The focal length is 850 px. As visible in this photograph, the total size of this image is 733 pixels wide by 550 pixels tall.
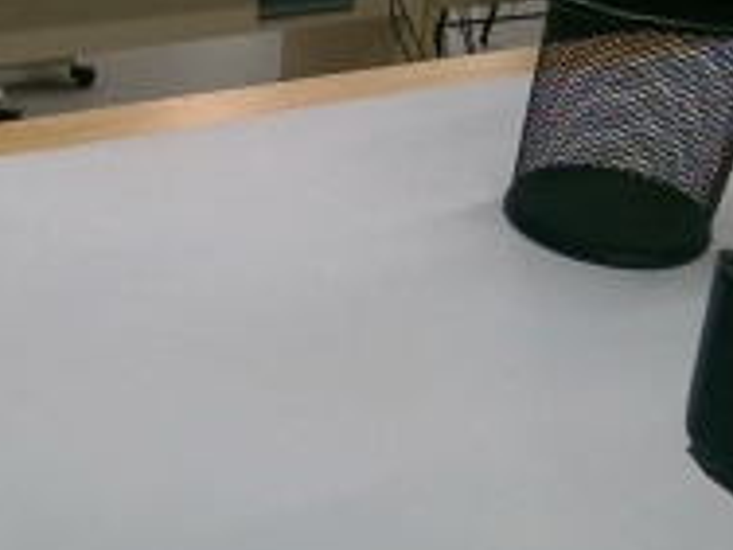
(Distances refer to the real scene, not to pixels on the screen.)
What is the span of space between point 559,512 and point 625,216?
0.146 metres

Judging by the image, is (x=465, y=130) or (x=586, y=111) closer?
(x=586, y=111)

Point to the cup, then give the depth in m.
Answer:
(645, 115), 0.327 m

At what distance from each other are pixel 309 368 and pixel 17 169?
195 mm

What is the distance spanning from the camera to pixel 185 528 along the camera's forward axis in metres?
0.218

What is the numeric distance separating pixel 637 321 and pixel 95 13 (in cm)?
129.5

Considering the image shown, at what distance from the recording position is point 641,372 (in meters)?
0.300

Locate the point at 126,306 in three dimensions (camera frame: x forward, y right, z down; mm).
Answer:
(298, -87, 12)

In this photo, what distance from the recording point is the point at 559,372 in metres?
0.294

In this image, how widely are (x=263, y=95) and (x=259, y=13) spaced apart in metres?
1.085

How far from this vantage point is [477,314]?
12.57 inches

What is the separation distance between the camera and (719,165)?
13.71 inches

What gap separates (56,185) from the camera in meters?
0.373

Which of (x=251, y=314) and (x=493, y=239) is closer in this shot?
(x=251, y=314)

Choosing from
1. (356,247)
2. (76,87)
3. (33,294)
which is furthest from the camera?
(76,87)

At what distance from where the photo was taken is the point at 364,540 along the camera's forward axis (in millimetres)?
224

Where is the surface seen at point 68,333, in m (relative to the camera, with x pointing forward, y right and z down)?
(0.281, -0.103, 0.021)

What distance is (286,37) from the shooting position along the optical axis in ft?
7.171
